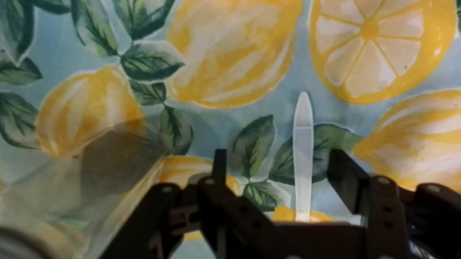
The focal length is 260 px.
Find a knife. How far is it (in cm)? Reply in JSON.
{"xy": [304, 158], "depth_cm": 16.4}
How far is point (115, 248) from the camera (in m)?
0.081
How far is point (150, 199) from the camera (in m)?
0.105
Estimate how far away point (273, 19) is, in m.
0.142
